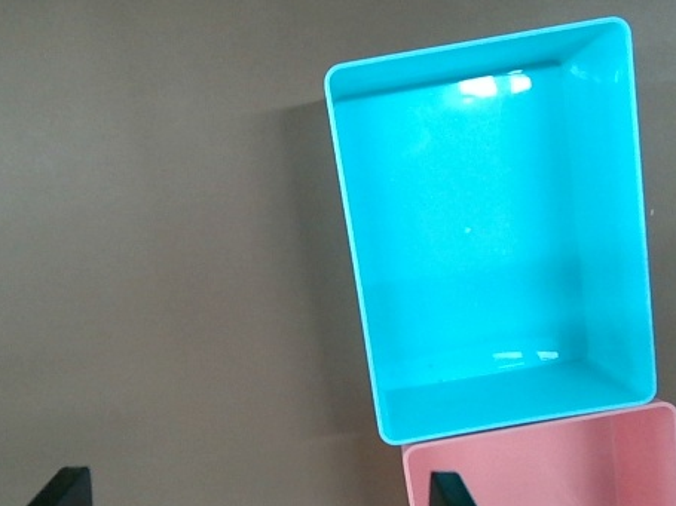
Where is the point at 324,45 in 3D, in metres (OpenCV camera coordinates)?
(-0.013, -0.196, 0.550)

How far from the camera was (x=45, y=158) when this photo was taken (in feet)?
1.79

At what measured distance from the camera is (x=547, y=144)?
22.56 inches

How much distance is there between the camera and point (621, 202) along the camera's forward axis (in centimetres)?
50.4

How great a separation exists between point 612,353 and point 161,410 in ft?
1.47

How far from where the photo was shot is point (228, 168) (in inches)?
21.92

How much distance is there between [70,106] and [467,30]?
385mm

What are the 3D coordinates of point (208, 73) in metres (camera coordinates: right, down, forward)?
(-0.124, -0.171, 0.546)

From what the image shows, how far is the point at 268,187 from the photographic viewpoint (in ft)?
1.84

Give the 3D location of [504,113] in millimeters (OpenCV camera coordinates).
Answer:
(159, -134, 568)

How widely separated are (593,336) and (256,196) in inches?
14.28

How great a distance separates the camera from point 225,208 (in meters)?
0.56

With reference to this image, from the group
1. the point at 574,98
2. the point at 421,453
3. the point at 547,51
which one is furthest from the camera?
the point at 421,453

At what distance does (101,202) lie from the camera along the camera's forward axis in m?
0.55

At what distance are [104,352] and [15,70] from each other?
0.29 m

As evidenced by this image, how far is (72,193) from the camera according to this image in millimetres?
550

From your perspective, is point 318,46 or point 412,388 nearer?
point 318,46

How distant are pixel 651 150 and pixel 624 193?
0.11 meters

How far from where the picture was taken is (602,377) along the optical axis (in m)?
0.56

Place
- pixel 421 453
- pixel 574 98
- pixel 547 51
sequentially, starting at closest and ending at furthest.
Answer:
1. pixel 547 51
2. pixel 574 98
3. pixel 421 453

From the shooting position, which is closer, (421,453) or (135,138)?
(135,138)

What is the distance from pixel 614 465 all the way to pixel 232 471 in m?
0.40
